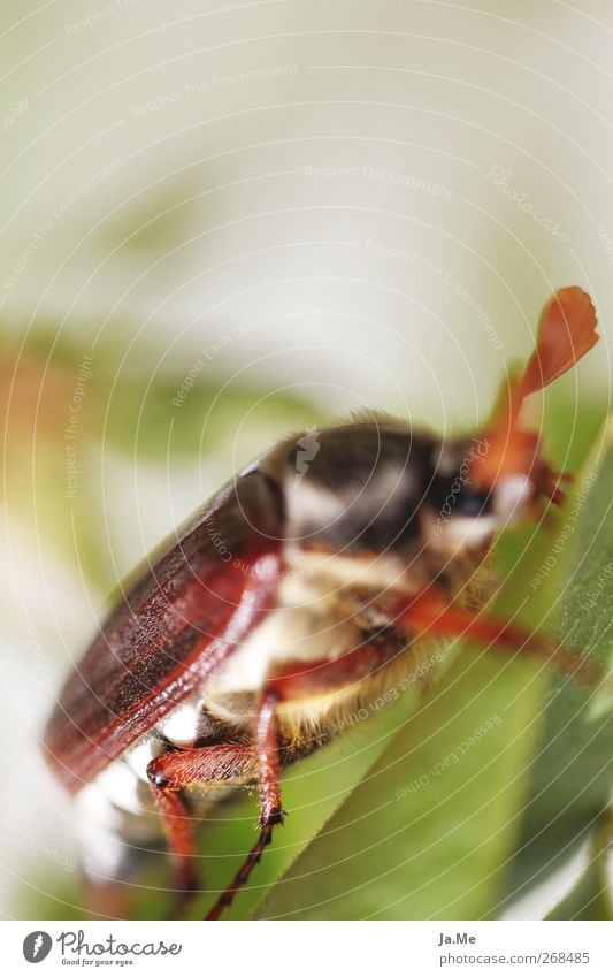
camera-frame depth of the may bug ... 4.5 centimeters
